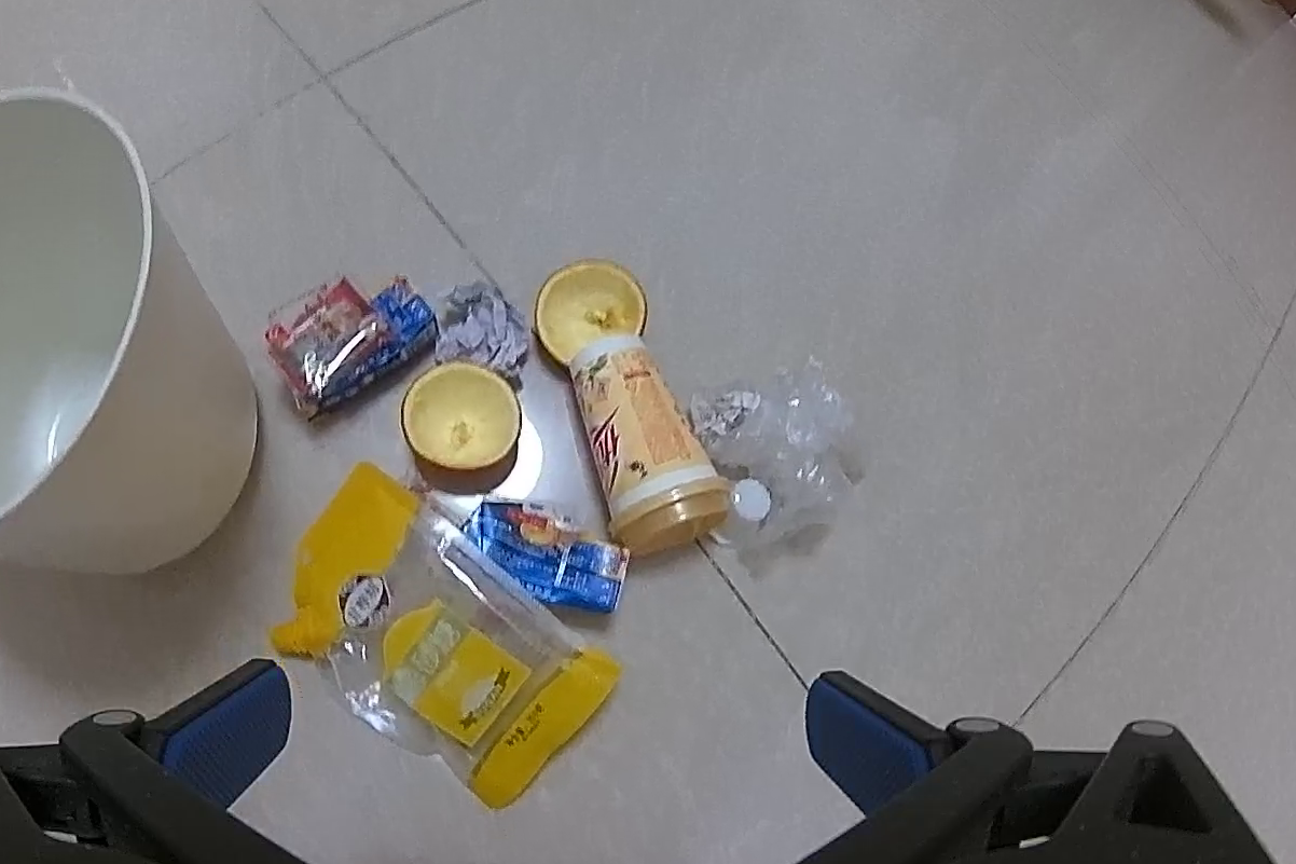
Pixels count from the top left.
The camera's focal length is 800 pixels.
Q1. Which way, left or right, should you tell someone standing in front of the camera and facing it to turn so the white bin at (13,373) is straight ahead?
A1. Right

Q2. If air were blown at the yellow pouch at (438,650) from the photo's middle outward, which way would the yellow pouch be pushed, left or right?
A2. Left

